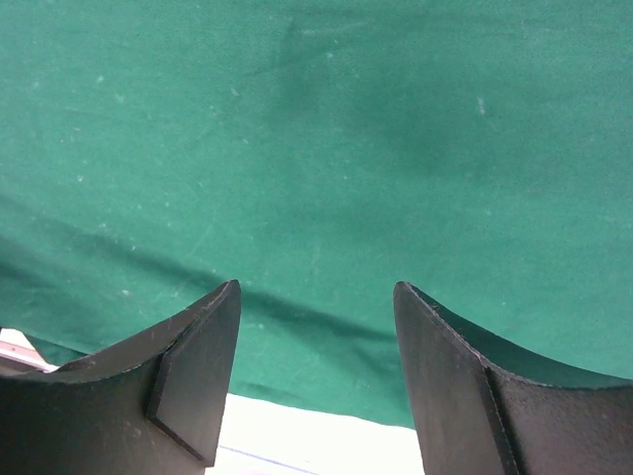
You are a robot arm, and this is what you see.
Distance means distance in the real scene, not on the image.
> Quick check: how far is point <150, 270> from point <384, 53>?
~21.0 cm
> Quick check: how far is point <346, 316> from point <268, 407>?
~16.0 cm
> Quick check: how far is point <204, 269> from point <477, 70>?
~19.6 cm
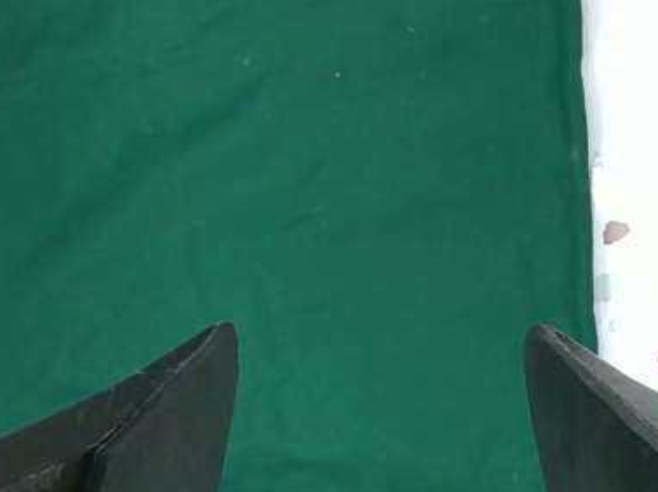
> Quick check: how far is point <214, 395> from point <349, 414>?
~20.7 cm
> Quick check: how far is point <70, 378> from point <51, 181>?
~11.7 cm
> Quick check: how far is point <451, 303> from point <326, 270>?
~5.7 cm
